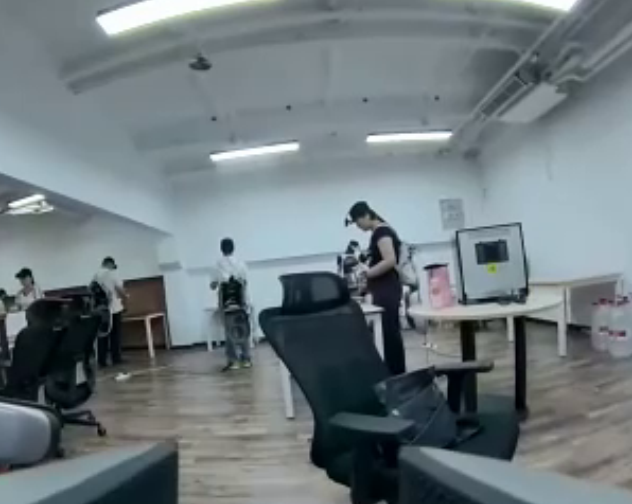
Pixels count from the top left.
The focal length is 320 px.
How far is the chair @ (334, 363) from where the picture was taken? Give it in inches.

Looks like 46.4 in.

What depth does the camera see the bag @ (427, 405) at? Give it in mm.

I'd say 922 mm.

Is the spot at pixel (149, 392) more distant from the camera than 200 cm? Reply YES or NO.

YES

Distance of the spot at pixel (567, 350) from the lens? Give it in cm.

Roughly 286.0 cm.

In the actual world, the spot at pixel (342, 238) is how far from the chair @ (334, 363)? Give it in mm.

Looks like 4514 mm.

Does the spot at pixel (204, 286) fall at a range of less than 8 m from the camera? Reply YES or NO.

YES

